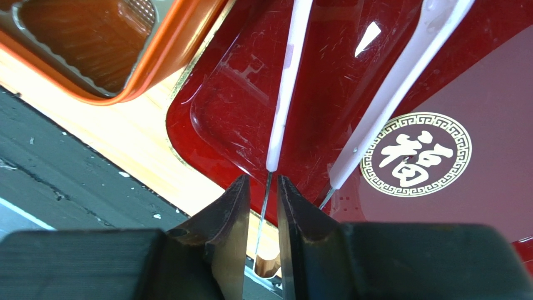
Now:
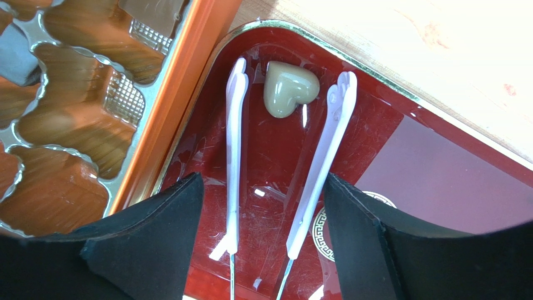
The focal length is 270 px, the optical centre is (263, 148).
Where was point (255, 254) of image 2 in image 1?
[291, 158]
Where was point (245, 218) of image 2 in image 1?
[292, 115]
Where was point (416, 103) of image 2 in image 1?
out of view
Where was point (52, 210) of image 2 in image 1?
[81, 39]
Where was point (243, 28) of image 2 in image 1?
out of view
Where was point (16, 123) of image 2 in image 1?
out of view
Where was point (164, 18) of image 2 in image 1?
out of view
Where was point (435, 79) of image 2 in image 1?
out of view
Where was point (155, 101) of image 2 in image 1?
out of view
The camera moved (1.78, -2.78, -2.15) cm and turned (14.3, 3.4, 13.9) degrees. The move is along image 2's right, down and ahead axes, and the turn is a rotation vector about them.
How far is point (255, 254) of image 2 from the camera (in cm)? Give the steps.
Match in image 1: (291, 158)
Lens distortion: small
With the camera's turn undone = (291, 158) rotated by (-14.3, -3.4, -13.9) degrees = (286, 221)
Shift in y = 221 - 254 = -33 px
Pixels from centre = 221 - 148 = 73 px
Depth = (focal length · move down - pixels from centre · move ahead) / shift = (270 · (-2.78) - 73 · (-2.15)) / (-33) = (-750.6 - (-156.95)) / (-33) = -593.65 / (-33) = 18.0 cm
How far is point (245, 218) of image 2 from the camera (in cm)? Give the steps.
Match in image 1: (292, 115)
Lens distortion: small
With the camera's turn undone = (292, 115) rotated by (-14.3, -3.4, -13.9) degrees = (275, 178)
Shift in y = 178 - 218 = -40 px
Pixels from centre = 178 - 148 = 30 px
Depth = (focal length · move down - pixels from centre · move ahead) / shift = (270 · (-2.78) - 30 · (-2.15)) / (-40) = (-750.6 - (-64.5)) / (-40) = -686.1 / (-40) = 17.2 cm
